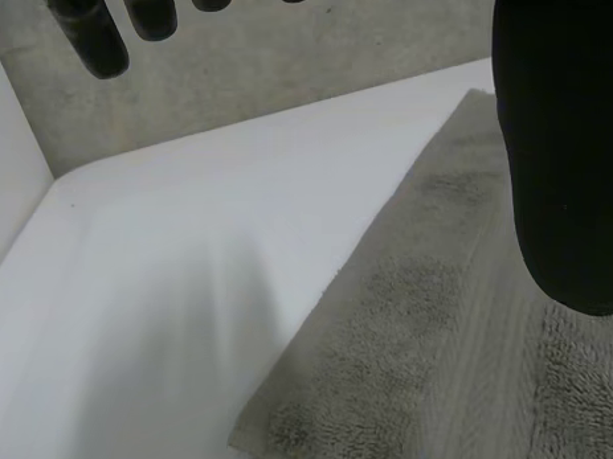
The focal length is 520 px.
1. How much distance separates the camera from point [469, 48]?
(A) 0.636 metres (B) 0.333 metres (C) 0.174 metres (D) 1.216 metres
(A)
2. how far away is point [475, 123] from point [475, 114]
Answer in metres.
0.021 metres
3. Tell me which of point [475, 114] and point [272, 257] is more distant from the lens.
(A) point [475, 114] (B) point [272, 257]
(A)
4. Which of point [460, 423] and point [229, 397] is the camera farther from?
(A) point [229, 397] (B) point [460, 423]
(A)
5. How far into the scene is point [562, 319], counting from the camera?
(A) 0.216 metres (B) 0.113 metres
(A)
